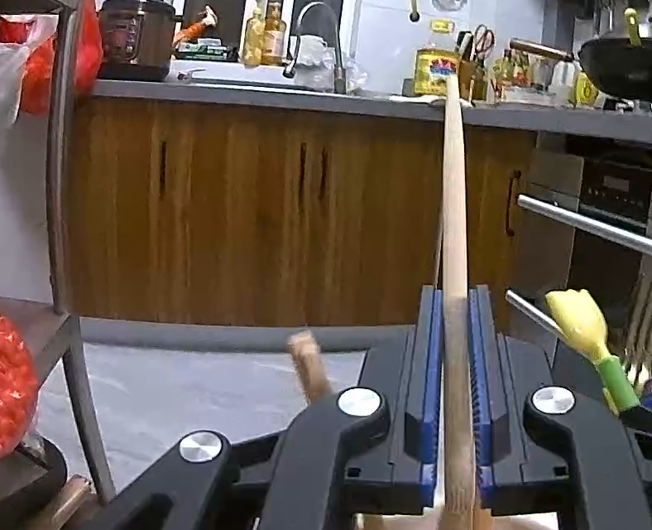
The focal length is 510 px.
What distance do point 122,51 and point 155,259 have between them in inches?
24.01

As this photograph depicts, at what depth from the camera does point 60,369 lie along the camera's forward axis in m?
1.339

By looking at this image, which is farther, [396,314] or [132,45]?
[396,314]

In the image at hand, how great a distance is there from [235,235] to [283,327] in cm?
31.8

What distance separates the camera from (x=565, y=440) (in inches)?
2.57

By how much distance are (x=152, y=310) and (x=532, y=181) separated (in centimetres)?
113.4

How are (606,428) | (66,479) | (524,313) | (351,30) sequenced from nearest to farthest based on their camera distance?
(606,428) < (66,479) < (524,313) < (351,30)

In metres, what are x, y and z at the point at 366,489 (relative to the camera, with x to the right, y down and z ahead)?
(0.004, 0.032, 0.068)

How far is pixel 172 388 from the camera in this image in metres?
1.353

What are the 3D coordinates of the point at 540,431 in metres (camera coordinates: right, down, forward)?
(0.031, 0.027, 0.070)

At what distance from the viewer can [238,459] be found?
7.4 centimetres

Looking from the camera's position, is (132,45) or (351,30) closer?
(132,45)

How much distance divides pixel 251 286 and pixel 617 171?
1072 mm

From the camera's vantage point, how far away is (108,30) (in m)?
1.318

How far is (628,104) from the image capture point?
984 millimetres

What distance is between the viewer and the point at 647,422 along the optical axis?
0.424ft

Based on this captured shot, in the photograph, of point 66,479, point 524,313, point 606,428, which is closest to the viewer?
point 606,428

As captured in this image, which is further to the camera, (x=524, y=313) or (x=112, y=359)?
(x=112, y=359)

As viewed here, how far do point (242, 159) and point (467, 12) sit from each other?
116.5 centimetres

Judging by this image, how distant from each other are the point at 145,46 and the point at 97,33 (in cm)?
26.8

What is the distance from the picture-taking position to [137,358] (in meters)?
1.483

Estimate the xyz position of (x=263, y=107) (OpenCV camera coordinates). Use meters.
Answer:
(-0.184, -0.427, 1.366)

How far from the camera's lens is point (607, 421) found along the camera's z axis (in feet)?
0.216
